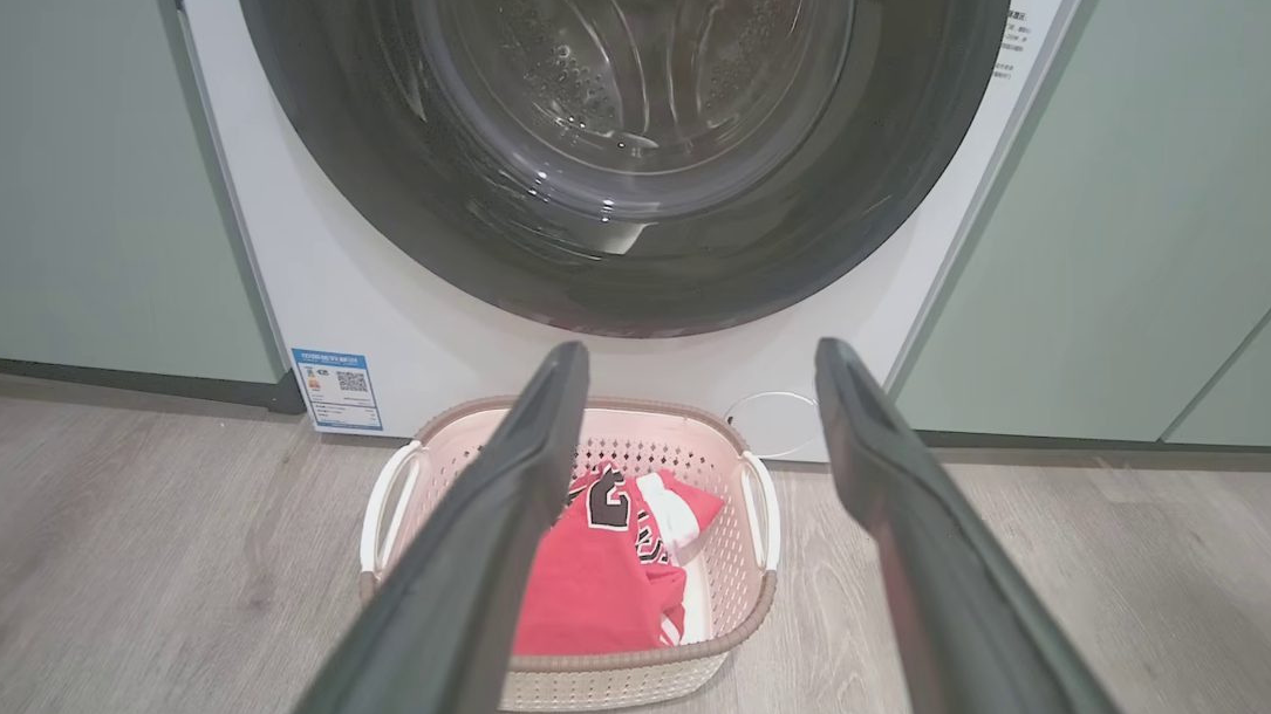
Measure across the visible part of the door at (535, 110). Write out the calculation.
Actual size ≈ 48.2 cm
Edges: (284, 110), (976, 110)
Apparent size = 976 - 284 = 692 px
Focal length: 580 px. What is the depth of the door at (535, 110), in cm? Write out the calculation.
Depth = focal length * actual size / apparent size = 580 * 48.2 / 692 = 40.4 cm
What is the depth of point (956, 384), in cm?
66.4
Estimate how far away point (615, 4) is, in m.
0.416
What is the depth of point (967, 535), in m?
0.065
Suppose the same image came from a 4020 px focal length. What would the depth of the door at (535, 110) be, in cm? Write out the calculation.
Depth = focal length * actual size / apparent size = 4020 * 48.2 / 692 = 280.0 cm
